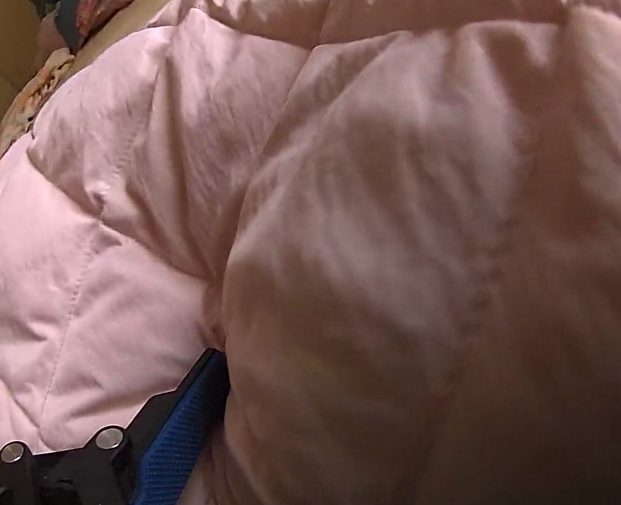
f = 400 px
Q: The spot at (274, 405) is it farther from camera than the spot at (82, 124)?
A: nope
Q: From this vantage point, how far off is the spot at (156, 278)?
A: about 10.0 cm
Q: the depth at the spot at (61, 236)?
A: about 10.3 cm
Q: What's the z-distance of the spot at (143, 184) from the camera?
A: about 10.1 cm
Q: Depth estimate for the spot at (116, 269), please.
A: about 10.1 cm
Q: In three-dimensional space, how far apart are the spot at (154, 277) and the spot at (61, 236)?
A: about 3.7 cm
Q: Is it more than 5 cm from the camera to the spot at (154, 277)?
A: yep
Q: Let me check the distance from the spot at (274, 405) to the spot at (156, 278).
A: about 5.3 cm
